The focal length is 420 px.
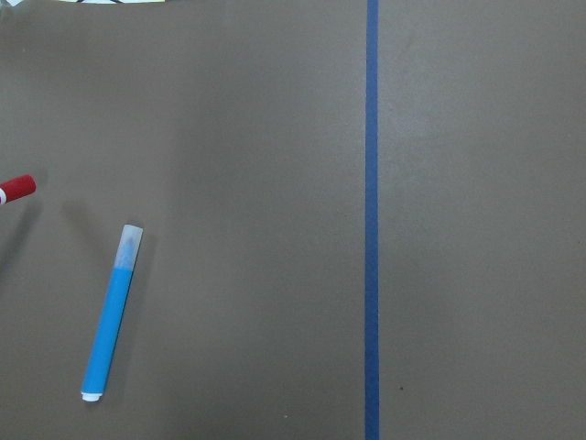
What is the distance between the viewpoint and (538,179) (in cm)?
33.4

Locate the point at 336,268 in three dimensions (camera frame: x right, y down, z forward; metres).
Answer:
(0.034, 0.039, 0.328)

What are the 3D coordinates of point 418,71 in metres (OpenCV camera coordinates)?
(0.110, -0.128, 0.369)

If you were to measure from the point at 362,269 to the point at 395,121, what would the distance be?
0.13 metres

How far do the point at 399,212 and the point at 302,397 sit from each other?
158 millimetres

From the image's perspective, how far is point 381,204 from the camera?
1.113 ft

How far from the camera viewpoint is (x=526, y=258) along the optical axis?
0.32 meters

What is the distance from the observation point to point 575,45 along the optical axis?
0.36m

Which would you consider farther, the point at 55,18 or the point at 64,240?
the point at 55,18

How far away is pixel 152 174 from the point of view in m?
0.36

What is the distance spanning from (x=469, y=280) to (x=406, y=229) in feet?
0.19

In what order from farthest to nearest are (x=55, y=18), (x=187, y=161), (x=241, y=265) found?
(x=55, y=18), (x=187, y=161), (x=241, y=265)

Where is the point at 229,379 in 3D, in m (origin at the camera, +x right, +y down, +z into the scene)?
(-0.047, 0.119, 0.313)

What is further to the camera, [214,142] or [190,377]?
[214,142]

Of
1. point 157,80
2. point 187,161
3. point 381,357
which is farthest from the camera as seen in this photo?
point 157,80

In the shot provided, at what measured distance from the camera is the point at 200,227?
1.140 ft

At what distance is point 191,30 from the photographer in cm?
40.1

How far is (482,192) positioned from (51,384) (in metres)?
0.37

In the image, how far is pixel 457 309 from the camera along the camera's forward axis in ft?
1.02

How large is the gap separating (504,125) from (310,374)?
253 mm

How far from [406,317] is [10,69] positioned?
1.410ft

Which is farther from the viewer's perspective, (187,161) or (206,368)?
(187,161)

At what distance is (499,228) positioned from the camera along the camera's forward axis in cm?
32.6
